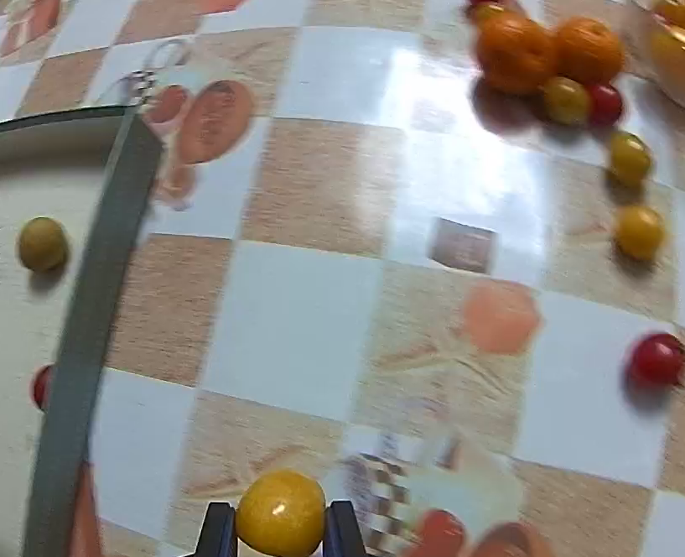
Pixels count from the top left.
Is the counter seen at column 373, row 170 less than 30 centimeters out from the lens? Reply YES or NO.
YES
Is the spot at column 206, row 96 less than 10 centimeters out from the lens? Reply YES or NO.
NO
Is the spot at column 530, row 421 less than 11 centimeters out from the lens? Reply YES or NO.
NO
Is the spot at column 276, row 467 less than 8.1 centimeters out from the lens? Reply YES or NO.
NO
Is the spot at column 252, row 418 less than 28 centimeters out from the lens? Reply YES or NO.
YES
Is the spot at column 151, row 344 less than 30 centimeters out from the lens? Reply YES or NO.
YES
